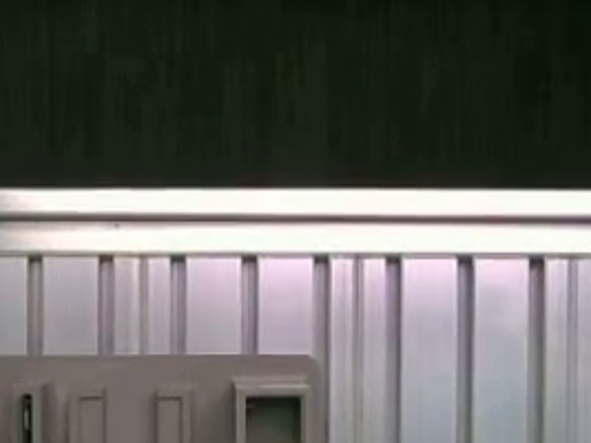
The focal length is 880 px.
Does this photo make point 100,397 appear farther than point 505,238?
No

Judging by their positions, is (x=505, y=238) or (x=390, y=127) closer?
(x=505, y=238)

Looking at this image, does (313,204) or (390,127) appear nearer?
(313,204)

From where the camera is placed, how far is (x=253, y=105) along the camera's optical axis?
134.3 centimetres

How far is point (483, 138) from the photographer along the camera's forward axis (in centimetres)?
137.1

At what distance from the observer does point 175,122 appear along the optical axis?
52.39 inches

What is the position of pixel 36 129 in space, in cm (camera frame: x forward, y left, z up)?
(131.0, 39.2, 13.8)

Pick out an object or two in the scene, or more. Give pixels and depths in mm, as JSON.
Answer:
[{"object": "grey fixture", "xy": [125, 435], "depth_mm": 460}]

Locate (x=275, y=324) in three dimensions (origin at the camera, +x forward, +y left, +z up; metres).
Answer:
(0.487, 0.012, -0.058)

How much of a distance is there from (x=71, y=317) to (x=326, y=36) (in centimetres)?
96.0

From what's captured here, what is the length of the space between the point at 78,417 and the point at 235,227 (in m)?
0.136

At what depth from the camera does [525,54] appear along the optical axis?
1.388 meters

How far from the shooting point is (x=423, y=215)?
501 millimetres

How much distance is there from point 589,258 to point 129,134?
3.042 feet

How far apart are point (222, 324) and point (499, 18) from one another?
1032mm

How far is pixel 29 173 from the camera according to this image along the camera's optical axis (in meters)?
1.304

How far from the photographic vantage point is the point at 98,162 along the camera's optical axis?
131.5 centimetres

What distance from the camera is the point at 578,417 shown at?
499 mm
